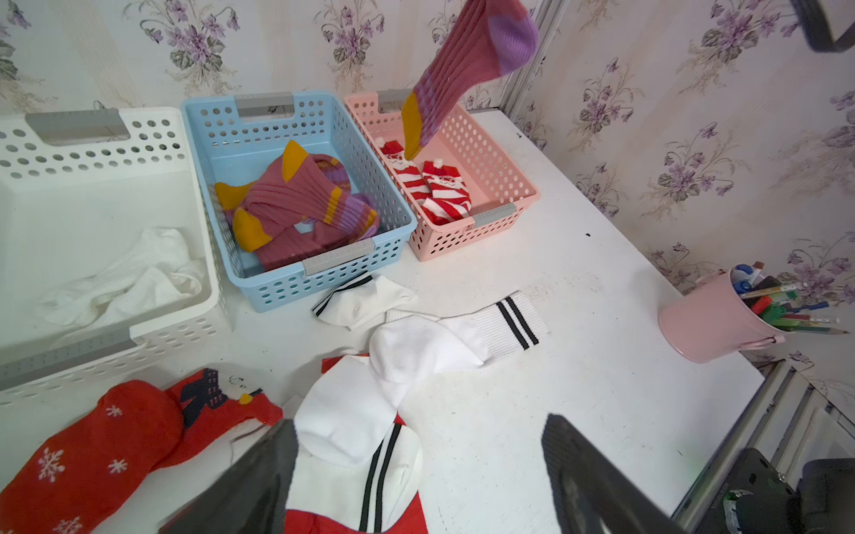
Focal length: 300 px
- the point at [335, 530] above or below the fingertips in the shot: below
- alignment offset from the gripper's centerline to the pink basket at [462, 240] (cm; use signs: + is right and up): [6, -9]
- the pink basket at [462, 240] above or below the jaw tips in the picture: above
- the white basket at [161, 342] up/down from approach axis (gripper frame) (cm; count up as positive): -10
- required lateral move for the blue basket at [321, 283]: left
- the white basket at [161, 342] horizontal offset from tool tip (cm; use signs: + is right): -24
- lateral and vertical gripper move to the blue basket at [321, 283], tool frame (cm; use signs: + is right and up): [-12, -10]
